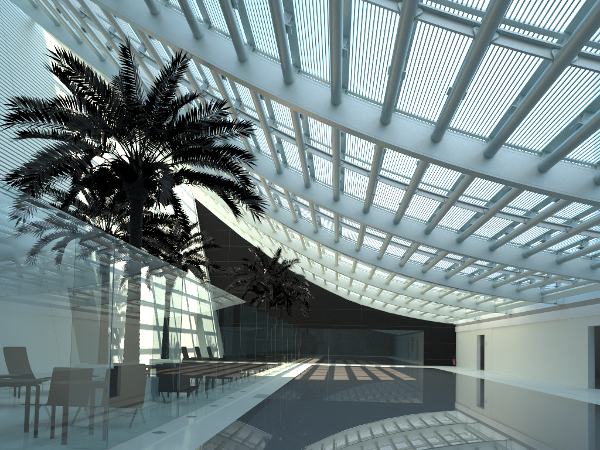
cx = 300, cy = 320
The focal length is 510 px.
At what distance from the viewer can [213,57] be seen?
9.41 m

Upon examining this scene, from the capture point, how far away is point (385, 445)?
23.7ft

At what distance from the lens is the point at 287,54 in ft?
27.5

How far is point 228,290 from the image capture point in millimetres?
28505

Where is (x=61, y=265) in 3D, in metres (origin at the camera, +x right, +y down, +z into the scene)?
(-2.43, -0.55, 5.19)

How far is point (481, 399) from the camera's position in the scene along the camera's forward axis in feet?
45.9

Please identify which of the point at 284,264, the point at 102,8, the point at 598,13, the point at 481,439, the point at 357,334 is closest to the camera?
the point at 598,13

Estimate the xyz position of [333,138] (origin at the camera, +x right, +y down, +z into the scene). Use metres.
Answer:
(0.71, -3.81, 10.73)

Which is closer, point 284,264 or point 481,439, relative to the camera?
point 481,439

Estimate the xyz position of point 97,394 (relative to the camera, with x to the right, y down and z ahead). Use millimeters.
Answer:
(-2389, 873, 6028)

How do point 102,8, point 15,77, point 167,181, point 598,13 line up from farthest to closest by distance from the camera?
1. point 15,77
2. point 102,8
3. point 167,181
4. point 598,13

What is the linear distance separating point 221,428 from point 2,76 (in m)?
15.2

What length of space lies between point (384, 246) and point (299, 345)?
20.6 metres

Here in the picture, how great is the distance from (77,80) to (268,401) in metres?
7.74

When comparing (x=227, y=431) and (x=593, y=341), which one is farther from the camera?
(x=593, y=341)

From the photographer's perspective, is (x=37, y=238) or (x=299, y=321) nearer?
(x=37, y=238)

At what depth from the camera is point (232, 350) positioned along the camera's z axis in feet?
45.3

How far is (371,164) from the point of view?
1135cm

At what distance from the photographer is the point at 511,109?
24.8ft

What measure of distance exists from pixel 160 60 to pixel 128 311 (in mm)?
7959

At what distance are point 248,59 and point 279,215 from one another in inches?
480

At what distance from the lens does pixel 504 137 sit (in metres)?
8.08

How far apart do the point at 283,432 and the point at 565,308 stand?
16.6 meters
